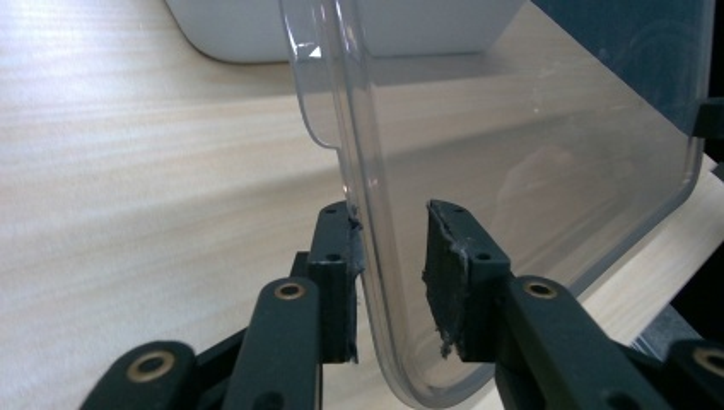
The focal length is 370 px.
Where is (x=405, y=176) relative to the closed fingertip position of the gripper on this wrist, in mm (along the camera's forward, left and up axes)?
(52, -10, 20)

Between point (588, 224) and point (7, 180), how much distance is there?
0.987 ft

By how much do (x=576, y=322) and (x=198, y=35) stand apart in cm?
23.1

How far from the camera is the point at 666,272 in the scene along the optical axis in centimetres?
27.2

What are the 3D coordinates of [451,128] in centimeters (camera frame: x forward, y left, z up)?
(18.8, -4.5, 3.9)

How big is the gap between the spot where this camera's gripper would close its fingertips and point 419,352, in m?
0.039

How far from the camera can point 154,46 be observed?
0.217 m

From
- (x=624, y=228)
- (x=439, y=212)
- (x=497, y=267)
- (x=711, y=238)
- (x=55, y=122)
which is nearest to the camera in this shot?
(x=497, y=267)

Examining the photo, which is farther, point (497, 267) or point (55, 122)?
point (55, 122)

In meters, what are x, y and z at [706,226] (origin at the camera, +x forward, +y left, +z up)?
(0.339, -0.316, -0.019)

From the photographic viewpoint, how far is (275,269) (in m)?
0.163

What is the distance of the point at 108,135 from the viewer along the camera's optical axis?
0.172m

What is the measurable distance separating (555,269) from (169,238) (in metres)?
0.202

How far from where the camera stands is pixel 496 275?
76 mm

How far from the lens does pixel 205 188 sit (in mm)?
174

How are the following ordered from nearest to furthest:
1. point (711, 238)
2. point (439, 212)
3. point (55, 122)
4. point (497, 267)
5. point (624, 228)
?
point (497, 267), point (439, 212), point (55, 122), point (624, 228), point (711, 238)

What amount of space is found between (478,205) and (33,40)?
24.2 cm

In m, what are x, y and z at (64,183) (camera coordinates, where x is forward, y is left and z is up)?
(0.152, 0.123, 0.009)

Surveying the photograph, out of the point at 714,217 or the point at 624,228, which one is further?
the point at 714,217

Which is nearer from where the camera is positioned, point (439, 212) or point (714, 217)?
point (439, 212)

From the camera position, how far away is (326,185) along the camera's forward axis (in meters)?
0.202

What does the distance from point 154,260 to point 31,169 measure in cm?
6.4

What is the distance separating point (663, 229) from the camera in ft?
1.010

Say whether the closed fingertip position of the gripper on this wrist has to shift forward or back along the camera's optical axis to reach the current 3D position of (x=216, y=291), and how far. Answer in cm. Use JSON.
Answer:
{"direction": "forward", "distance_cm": 3.5}

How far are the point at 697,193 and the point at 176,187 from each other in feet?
1.551

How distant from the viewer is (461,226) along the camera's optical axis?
9.0 centimetres

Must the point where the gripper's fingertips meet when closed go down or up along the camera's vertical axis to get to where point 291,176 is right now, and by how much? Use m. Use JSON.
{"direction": "up", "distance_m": 0.023}
